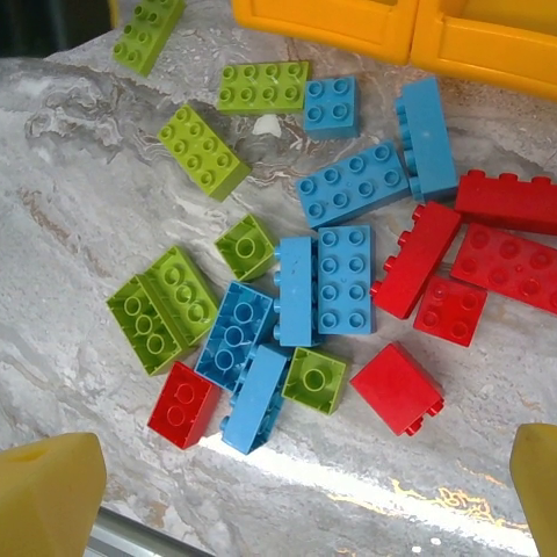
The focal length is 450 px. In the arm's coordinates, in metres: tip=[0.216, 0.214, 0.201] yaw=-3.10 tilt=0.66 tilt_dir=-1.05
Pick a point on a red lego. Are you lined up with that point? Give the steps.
Red lego: at (528, 272)
Spot straight below the gripper: (405, 381)
Error right in the picture: about 0.064 m
Error up in the picture: about 0.054 m
Picture right, in the arm's axes = (cos(yaw), sin(yaw)) = (cos(-3.10), sin(-3.10)) = (-0.999, -0.042)
Picture up, in the arm's axes = (-sin(yaw), cos(yaw)) = (0.042, -0.999)
Move = error right * picture right + error up * picture up = 0.064 * (-0.999, -0.042) + 0.054 * (0.042, -0.999) = (-0.062, -0.057) m
Target = tip + move = (0.216, 0.214) + (-0.062, -0.057) = (0.154, 0.157) m
Distance to move = sqrt((-0.062)^2 + (-0.057)^2) = 0.084 m
Lined up (within 0.02 m)? 0.084 >= 0.02, so no
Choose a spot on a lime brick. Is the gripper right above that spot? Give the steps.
Lime brick: at (199, 150)
Spot straight below the gripper: (405, 381)
Error right in the picture: about -0.130 m
Error up in the picture: about 0.151 m
Picture right, in the arm's axes = (cos(yaw), sin(yaw)) = (cos(-3.10), sin(-3.10)) = (-0.999, -0.042)
Picture up, in the arm's axes = (-sin(yaw), cos(yaw)) = (0.042, -0.999)
Move = error right * picture right + error up * picture up = -0.130 * (-0.999, -0.042) + 0.151 * (0.042, -0.999) = (0.136, -0.145) m
Target = tip + move = (0.216, 0.214) + (0.136, -0.145) = (0.352, 0.069) m
Distance to move = sqrt(0.136^2 + (-0.145)^2) = 0.199 m
Lined up (within 0.02 m)? 0.199 >= 0.02, so no
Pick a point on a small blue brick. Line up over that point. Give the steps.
Small blue brick: at (368, 180)
Spot straight below the gripper: (405, 381)
Error right in the picture: about -0.016 m
Error up in the picture: about 0.115 m
Picture right, in the arm's axes = (cos(yaw), sin(yaw)) = (cos(-3.10), sin(-3.10)) = (-0.999, -0.042)
Picture up, in the arm's axes = (-sin(yaw), cos(yaw)) = (0.042, -0.999)
Move = error right * picture right + error up * picture up = -0.016 * (-0.999, -0.042) + 0.115 * (0.042, -0.999) = (0.021, -0.114) m
Target = tip + move = (0.216, 0.214) + (0.021, -0.114) = (0.237, 0.100) m
Distance to move = sqrt(0.021^2 + (-0.114)^2) = 0.116 m
Already lined up (within 0.02 m)? 0.116 >= 0.02, so no
